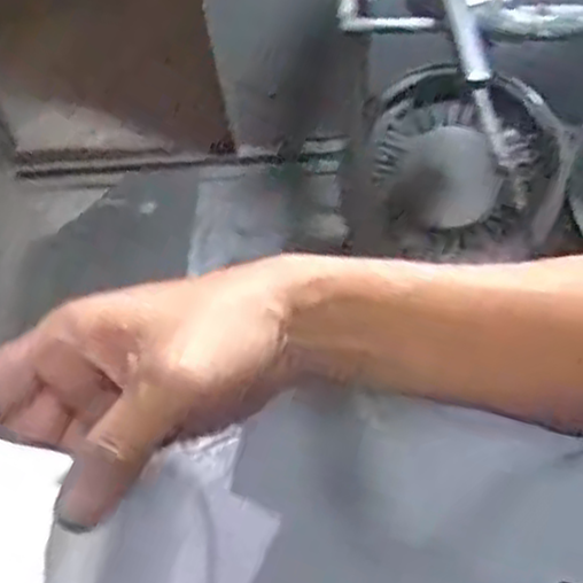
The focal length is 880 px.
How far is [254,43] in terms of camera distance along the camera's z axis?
5.591ft

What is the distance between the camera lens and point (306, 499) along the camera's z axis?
4.339 ft

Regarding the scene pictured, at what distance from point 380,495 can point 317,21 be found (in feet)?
2.923

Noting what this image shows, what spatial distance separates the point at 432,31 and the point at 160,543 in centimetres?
79.9

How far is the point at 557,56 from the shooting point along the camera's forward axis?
3.614ft

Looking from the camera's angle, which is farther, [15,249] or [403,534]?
[15,249]

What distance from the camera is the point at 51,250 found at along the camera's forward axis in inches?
66.82

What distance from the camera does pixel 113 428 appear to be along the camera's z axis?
0.342 m

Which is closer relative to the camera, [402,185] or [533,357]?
[533,357]

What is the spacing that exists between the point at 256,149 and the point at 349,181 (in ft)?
0.742

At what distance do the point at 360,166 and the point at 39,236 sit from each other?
626 mm

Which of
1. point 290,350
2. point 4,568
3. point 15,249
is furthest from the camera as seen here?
point 15,249

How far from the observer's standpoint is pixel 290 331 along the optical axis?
391 millimetres

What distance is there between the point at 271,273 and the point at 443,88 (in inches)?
39.88

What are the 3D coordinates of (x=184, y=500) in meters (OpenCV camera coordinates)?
(-0.049, 0.095, 0.412)

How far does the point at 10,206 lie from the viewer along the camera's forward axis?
5.528 ft

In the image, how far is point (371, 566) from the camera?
1.337m

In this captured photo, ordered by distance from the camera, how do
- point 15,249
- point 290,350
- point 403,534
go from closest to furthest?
point 290,350, point 403,534, point 15,249

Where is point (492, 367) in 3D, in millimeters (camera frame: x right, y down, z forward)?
(95, 36, 415)

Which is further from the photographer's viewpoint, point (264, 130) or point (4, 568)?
point (264, 130)

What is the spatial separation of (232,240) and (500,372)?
4.664 feet

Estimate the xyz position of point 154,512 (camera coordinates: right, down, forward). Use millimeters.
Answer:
(-62, 100, 411)

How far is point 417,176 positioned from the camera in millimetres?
1464
